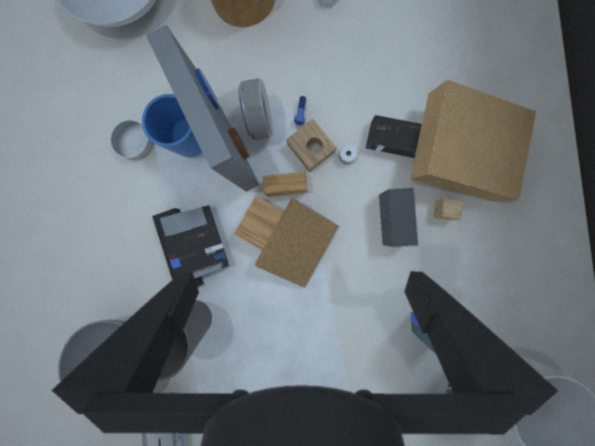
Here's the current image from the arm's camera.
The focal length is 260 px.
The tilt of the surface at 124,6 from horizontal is 0°.
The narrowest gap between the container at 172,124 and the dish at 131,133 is 2.8 cm.
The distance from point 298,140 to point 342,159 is 7.6 cm.
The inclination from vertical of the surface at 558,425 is 6°.
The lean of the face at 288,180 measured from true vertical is 90°.
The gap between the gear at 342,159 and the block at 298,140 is 0.7 cm.
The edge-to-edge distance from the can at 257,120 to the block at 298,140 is 2.2 cm.
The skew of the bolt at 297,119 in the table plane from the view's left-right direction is 81°.
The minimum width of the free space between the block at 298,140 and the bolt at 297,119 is 0.8 cm.
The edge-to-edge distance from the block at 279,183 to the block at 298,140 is 0.8 cm.
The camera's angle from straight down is 3°.
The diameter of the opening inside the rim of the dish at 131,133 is 6.3 cm.
